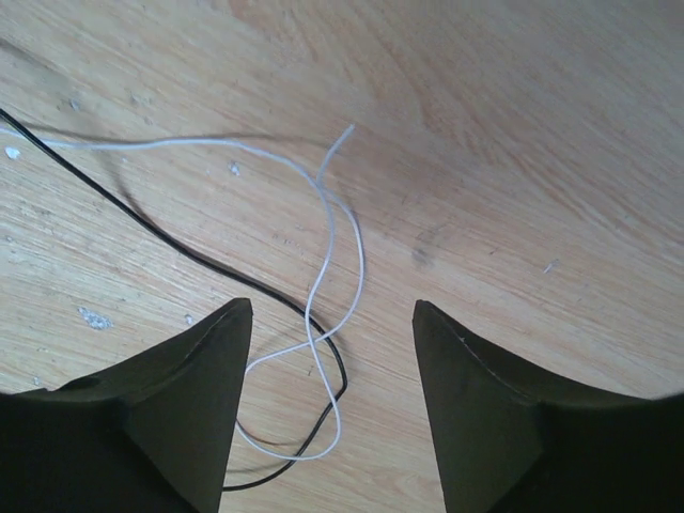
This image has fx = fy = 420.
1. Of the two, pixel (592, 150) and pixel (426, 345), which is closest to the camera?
Pixel (426, 345) is in front.
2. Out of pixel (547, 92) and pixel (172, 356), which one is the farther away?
Pixel (547, 92) is the farther one.
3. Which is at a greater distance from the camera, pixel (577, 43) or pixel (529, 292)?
I think pixel (529, 292).
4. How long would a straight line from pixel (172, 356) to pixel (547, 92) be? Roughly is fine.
Around 19 centimeters, point to point.
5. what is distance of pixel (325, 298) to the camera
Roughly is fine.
Its depth is about 22 centimeters.
